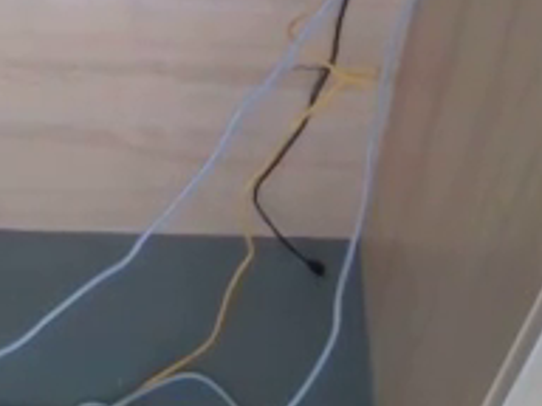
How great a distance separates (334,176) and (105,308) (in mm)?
348

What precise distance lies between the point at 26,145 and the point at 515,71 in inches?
28.29

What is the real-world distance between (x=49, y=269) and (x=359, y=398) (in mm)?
448

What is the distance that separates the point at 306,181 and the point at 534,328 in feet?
2.110

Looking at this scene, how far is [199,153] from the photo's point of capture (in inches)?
47.94

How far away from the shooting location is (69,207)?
4.282 feet

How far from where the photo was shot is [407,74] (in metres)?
1.033

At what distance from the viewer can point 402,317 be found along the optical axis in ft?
3.405

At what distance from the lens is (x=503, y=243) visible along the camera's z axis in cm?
69.2

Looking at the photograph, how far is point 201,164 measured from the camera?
1230 mm

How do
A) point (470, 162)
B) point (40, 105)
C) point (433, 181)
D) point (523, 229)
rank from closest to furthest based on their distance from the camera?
point (523, 229), point (470, 162), point (433, 181), point (40, 105)

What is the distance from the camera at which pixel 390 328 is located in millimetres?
1091

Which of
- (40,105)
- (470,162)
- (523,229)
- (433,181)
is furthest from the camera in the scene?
(40,105)

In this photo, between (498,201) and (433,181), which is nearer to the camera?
(498,201)

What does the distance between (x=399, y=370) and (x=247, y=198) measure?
342mm

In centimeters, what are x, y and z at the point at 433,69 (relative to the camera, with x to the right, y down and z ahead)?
(15.8, -13.0, 91.3)

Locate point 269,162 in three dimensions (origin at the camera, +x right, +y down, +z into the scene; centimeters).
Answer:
(0.0, -5.2, 121.9)

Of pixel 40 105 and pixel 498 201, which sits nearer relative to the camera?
pixel 498 201

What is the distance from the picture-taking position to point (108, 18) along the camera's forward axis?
1.047 m

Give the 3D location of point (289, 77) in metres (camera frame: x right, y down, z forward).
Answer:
(0.023, -0.147, 1.110)

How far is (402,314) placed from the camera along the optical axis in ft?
3.406

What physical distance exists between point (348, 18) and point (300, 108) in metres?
0.151
